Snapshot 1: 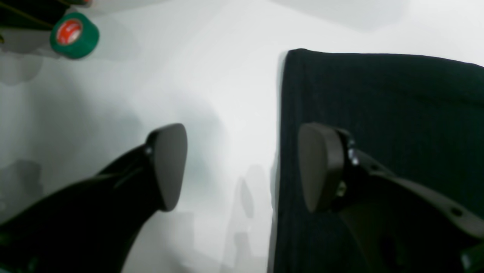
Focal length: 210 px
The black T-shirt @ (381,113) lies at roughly 192 millimeters from the camera.
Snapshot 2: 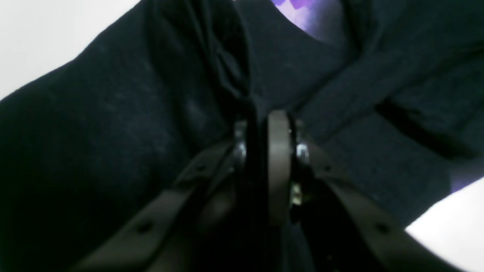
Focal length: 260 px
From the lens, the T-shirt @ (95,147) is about 146 millimeters away.
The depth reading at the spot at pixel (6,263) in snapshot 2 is 151 millimeters.
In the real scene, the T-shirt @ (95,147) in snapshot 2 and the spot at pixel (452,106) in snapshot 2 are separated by 195 millimeters, point to point.
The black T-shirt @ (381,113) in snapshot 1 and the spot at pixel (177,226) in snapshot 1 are 228 millimeters apart.
